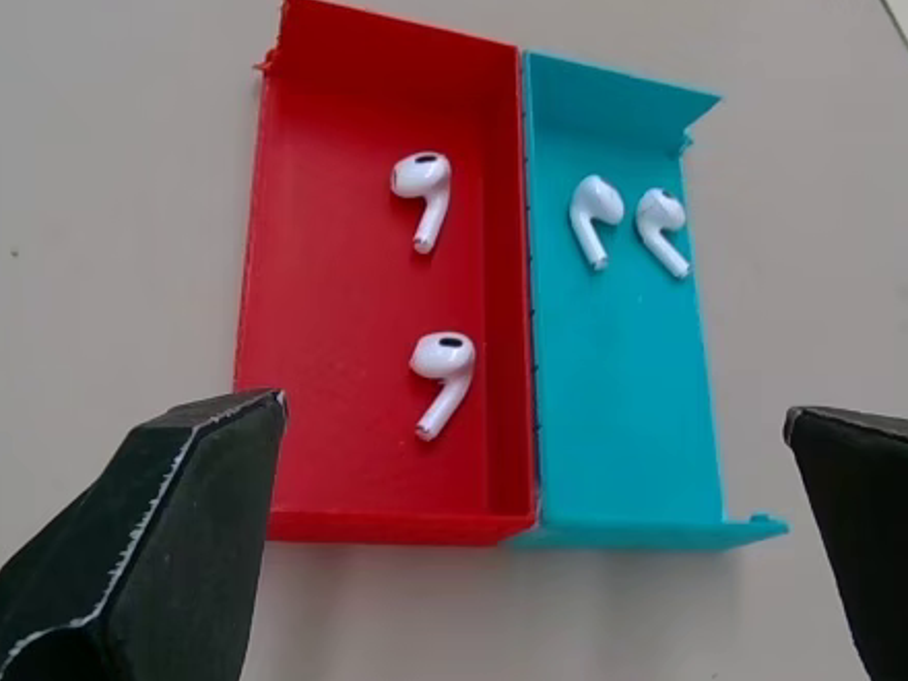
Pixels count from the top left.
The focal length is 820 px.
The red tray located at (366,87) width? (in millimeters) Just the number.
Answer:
79
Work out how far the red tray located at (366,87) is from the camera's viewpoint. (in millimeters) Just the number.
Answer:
261
